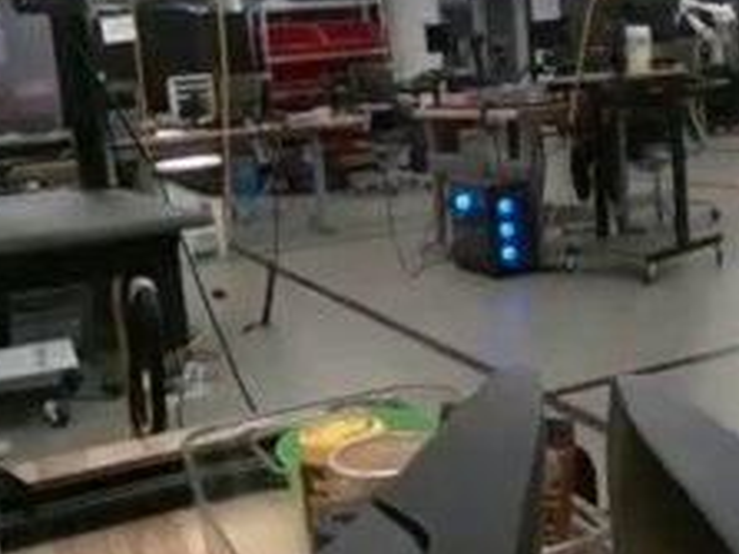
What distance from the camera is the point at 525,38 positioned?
5921 mm

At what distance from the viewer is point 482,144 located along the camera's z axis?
5.847m

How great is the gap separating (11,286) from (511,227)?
4447mm

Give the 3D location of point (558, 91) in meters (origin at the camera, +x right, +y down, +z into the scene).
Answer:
(0.978, -0.952, 5.444)

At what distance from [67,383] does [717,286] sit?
9.495 feet

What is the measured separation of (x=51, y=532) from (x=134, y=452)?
12.5cm

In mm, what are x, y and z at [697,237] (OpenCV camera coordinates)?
(1738, -210, 5552)

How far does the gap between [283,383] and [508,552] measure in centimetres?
410.2

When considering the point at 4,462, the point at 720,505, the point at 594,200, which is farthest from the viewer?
the point at 594,200

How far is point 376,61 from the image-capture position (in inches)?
240.82

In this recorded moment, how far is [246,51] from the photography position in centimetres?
613.1

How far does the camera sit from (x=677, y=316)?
450.2cm

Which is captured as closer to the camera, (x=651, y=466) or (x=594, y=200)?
(x=651, y=466)

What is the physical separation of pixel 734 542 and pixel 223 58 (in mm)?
6143

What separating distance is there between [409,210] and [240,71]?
1.272m

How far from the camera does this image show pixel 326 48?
6.125 meters

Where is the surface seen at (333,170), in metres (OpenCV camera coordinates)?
(-0.201, -0.643, 6.554)

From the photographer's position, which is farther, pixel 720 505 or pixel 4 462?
pixel 4 462

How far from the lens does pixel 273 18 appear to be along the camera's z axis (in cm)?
609.5

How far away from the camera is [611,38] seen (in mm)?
5292

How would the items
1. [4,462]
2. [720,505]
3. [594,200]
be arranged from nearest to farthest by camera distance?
[720,505] < [4,462] < [594,200]

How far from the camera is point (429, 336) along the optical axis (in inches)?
181.37
